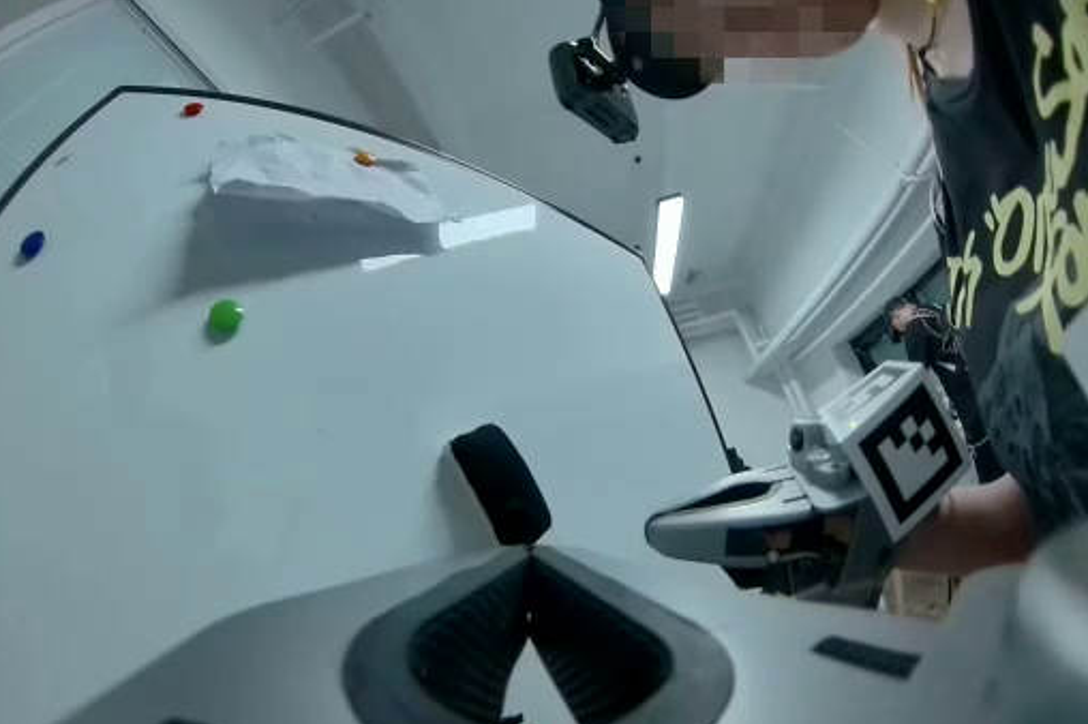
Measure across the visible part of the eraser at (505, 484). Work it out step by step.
Actual size ~ 4.9 cm
Edge pixels: (479, 499), (529, 471)
Size in the image = sqrt((529 - 479)**2 + (499 - 471)**2) = 57 px
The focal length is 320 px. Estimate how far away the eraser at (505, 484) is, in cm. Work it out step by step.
Distance = focal length * actual size / size in the image = 320 * 4.9 / 57 = 27.5 cm
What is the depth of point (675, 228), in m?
2.19
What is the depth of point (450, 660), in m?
0.07
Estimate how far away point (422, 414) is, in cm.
28.6
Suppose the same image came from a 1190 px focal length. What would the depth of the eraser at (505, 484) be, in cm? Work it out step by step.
Distance = focal length * actual size / size in the image = 1190 * 4.9 / 57 = 102.3 cm
